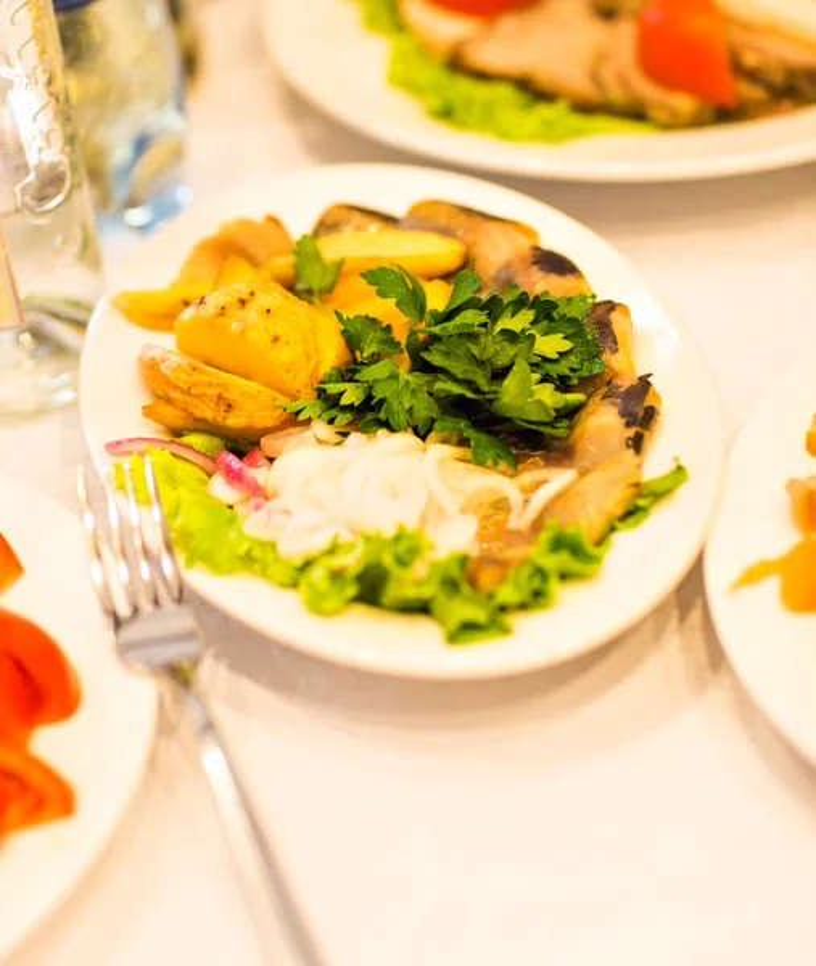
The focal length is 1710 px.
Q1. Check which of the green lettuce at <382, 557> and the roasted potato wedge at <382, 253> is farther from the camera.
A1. The roasted potato wedge

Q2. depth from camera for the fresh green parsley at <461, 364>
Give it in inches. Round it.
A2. About 25 in

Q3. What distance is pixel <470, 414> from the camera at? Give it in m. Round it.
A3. About 0.64 m

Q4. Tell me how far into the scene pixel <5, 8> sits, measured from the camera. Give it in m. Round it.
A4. About 0.64 m

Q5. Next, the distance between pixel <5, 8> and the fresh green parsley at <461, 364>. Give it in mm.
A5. About 218 mm

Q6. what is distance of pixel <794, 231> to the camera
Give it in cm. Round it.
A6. About 81 cm

